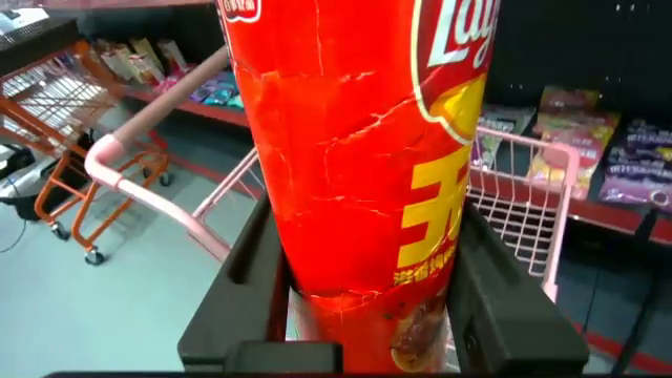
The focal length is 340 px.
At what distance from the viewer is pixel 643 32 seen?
0.654 meters

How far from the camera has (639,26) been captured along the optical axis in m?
0.651

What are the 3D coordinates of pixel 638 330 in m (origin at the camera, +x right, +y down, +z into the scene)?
(0.728, 0.323, 0.817)

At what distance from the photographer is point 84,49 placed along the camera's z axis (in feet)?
4.651

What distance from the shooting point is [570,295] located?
89.9cm

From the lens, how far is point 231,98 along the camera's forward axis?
1159 mm

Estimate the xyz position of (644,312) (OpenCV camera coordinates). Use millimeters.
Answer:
(756, 286, 834)

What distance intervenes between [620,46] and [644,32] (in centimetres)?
4.0

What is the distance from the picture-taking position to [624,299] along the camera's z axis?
86.2 centimetres

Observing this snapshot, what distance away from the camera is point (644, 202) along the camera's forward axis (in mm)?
591

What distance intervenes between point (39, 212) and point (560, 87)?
2.295 meters

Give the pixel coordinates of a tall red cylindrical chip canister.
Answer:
(347, 147)

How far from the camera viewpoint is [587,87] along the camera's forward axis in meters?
0.770

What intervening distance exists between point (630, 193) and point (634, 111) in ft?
0.887
